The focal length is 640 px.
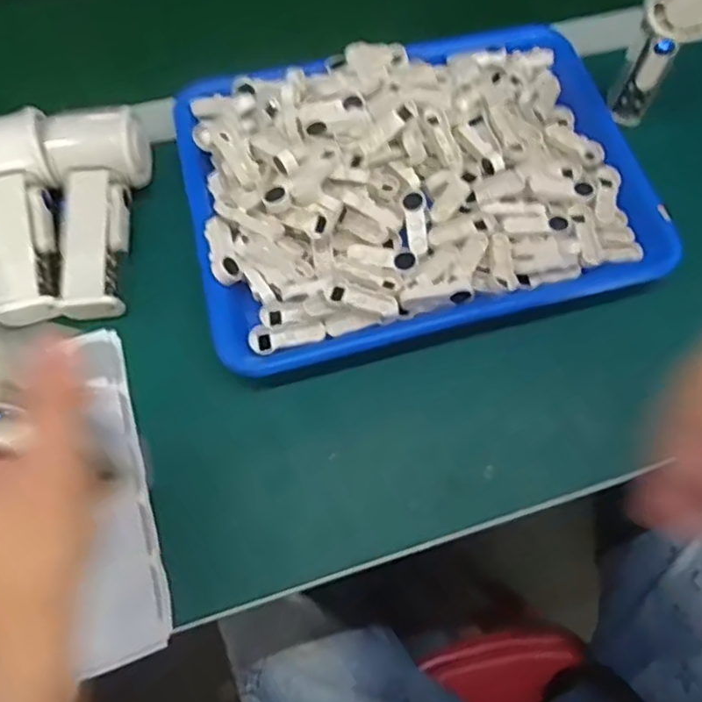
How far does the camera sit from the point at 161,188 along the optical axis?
49.3cm

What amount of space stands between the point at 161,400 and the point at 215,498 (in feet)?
0.250

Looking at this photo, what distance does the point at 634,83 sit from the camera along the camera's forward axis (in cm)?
48.2

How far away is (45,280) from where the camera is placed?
44.1 centimetres

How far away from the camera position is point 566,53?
0.521 metres

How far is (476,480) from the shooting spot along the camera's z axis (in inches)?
16.30

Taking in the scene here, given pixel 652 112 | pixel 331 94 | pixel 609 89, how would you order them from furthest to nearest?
pixel 652 112, pixel 609 89, pixel 331 94

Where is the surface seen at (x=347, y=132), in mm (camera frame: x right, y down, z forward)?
(-2, -161, 463)

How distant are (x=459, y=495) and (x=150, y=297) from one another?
9.90 inches

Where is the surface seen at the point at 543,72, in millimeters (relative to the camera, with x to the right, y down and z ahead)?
(161, -233, 511)

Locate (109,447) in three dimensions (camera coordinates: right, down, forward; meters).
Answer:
(-0.150, 0.058, 0.418)

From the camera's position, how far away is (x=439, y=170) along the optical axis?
1.563 ft

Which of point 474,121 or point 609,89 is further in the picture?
point 609,89

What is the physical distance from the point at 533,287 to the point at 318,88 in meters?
0.218

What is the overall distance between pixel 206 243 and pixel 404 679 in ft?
1.286

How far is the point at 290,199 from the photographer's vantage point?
445 millimetres

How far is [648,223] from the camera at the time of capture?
45.8cm

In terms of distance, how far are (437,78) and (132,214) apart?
0.839ft

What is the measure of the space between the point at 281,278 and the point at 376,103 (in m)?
0.153

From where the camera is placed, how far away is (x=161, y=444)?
430 millimetres

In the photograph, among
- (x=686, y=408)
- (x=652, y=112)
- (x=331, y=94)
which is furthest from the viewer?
(x=652, y=112)

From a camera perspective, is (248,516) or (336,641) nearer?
(248,516)

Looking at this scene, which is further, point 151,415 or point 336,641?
point 336,641
